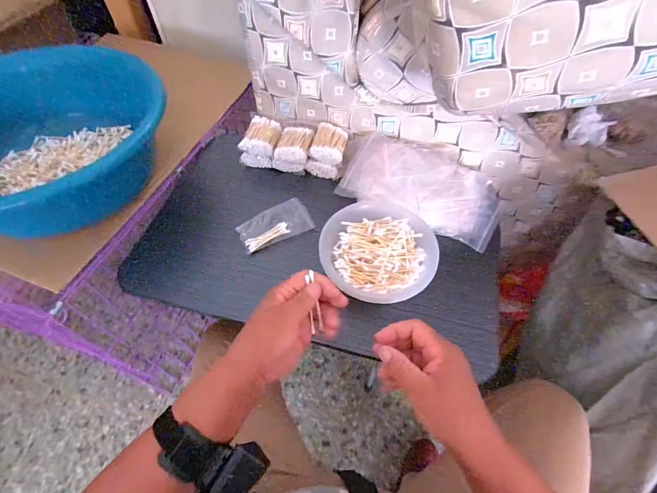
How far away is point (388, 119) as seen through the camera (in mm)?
618

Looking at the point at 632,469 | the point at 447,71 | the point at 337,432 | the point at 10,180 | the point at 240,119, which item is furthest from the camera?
the point at 337,432

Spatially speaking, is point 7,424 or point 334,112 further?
point 7,424

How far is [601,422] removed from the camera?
51.6 centimetres

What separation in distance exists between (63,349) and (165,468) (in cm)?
88.9

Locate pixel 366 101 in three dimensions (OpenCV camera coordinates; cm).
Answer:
(6.5, -24.8, 59.6)

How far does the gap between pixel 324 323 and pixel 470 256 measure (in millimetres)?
314

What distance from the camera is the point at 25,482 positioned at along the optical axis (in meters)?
0.788

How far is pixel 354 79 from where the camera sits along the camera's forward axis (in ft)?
1.882

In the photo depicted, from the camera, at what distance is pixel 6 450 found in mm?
827

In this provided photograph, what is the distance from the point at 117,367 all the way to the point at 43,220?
1.760 feet

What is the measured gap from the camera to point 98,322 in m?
1.009

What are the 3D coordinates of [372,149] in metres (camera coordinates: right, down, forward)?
(0.078, -0.170, 0.614)

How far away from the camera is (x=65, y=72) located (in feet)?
2.264

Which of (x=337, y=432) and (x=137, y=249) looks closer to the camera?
(x=137, y=249)

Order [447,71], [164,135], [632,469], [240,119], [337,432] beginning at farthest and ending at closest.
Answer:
[164,135]
[337,432]
[240,119]
[632,469]
[447,71]

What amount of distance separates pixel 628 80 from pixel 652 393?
39.4 cm

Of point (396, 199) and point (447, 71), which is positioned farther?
point (396, 199)

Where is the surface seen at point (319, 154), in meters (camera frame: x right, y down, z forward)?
(-0.016, -0.164, 0.624)

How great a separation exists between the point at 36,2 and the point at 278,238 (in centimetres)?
90.6

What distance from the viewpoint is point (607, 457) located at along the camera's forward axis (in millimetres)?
508

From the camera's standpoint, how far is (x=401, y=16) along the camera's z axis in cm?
47.8

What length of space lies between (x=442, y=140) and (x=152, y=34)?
834mm
